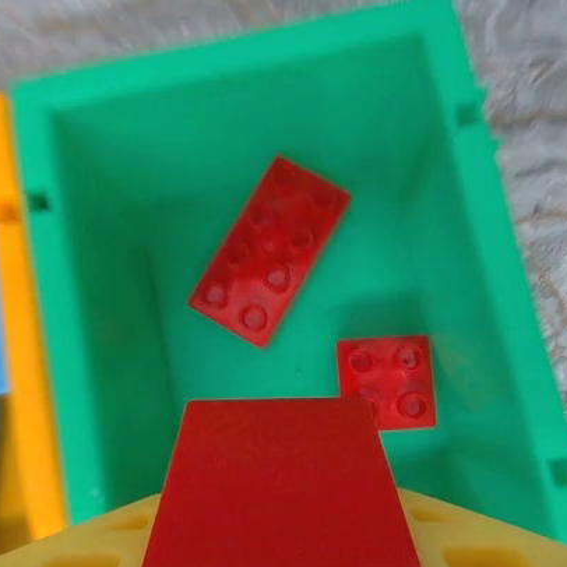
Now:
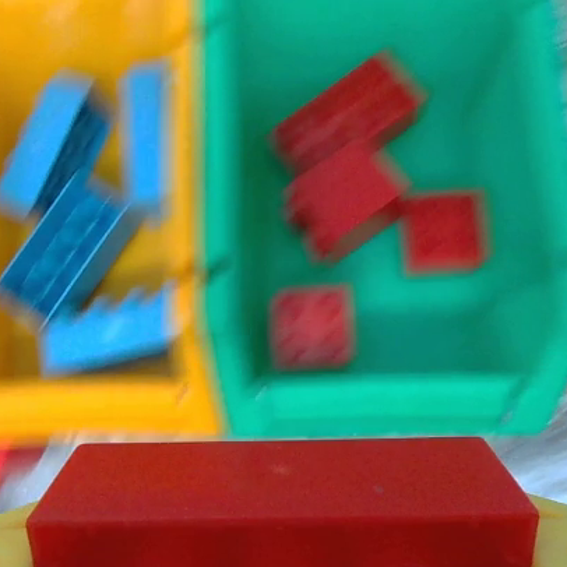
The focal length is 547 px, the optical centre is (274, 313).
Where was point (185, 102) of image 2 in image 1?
[18, 312]
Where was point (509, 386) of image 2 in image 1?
out of view
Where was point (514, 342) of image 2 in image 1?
hidden
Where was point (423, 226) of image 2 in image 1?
[364, 374]
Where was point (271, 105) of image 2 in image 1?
[158, 225]
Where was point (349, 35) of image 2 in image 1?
[237, 146]
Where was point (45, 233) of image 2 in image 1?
out of view
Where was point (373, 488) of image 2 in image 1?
on the gripper
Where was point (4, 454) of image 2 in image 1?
out of view
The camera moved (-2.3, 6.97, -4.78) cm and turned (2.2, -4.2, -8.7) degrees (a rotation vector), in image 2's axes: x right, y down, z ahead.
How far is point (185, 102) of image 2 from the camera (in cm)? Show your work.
In image 1: (18, 312)
Lens distortion: small
Corrected for the turn = (18, 312) rotated by (-2.2, 4.2, 8.7) degrees = (67, 298)
Disparity in y = 298 − 102 = 196 px
Pixels from centre = 298 − 313 = -15 px
Depth = (focal length × move down − pixels from centre × move ahead) ÷ disparity = (547 × 6.97 − (-15) × (-4.78)) ÷ 196 = (3812.59 − 71.7) ÷ 196 = 3740.89 ÷ 196 = 19.1 cm
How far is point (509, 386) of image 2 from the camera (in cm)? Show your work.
In image 1: out of view, so can't triangulate
Depth by eye ≈ 19.3 cm
